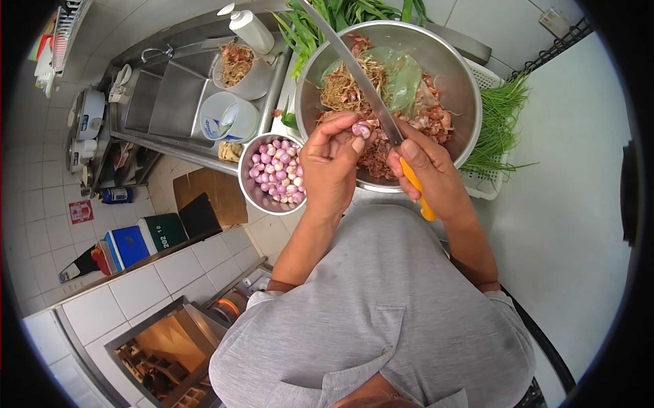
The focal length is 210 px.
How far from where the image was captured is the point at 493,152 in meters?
0.41

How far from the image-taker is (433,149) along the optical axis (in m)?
0.20

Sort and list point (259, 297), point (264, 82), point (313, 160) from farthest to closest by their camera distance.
1. point (264, 82)
2. point (259, 297)
3. point (313, 160)

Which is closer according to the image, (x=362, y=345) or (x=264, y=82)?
(x=362, y=345)

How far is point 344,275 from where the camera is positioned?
0.28 metres

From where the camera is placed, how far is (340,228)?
1.330 ft

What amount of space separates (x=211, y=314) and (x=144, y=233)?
1.13 metres

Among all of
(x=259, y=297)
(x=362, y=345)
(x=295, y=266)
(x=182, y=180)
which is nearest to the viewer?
(x=362, y=345)

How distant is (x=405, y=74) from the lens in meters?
0.30

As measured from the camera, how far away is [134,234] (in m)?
1.30

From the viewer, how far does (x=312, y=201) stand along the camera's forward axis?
0.28 metres

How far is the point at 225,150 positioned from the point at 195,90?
31.08 inches

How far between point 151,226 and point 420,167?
198.7 centimetres

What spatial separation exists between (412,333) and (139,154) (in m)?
2.38

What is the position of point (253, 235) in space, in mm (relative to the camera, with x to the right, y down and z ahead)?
(-503, 325, 1561)

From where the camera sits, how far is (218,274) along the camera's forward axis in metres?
1.13

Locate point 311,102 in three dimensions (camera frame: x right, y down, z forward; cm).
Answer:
(-1.5, -19.9, 42.6)

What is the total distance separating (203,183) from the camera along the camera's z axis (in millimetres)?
1656

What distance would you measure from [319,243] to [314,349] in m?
0.17

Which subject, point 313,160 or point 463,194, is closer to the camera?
point 463,194

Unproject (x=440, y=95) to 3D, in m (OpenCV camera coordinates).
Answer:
(0.269, -0.217, 0.364)

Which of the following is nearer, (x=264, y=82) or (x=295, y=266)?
(x=295, y=266)

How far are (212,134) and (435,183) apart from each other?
0.62m
